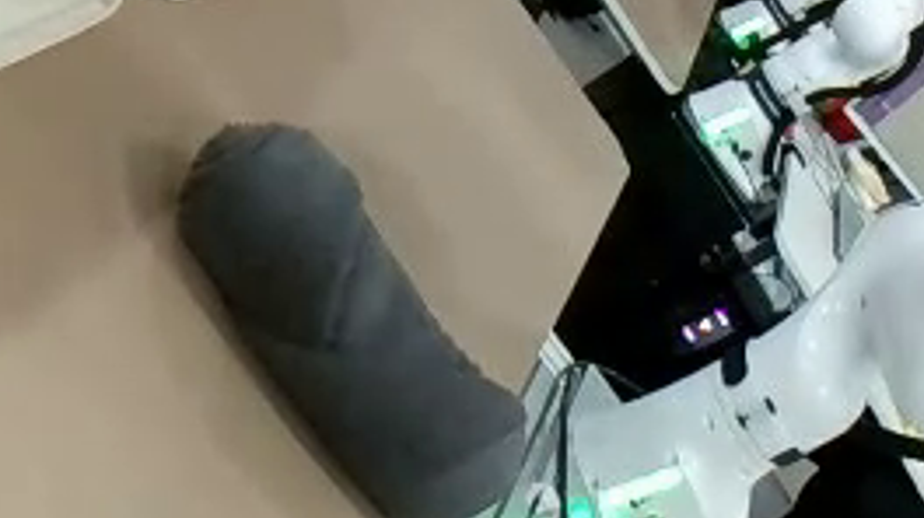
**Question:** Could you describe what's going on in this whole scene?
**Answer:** A dark grey, rolled or folded piece of fabric lies on a tan tabletop. To the right are white robot arms and equipment with green lights, set against a dark floor. The corner of a pale object also shows at the top left.

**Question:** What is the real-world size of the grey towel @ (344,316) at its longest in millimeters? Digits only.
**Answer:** 208

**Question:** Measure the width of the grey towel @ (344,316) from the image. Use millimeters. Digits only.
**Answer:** 78

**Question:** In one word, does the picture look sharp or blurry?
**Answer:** Blurry

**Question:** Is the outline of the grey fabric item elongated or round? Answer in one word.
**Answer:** Elongated

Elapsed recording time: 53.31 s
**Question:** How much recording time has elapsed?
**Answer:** The elapsed recording time is 53.31 s.

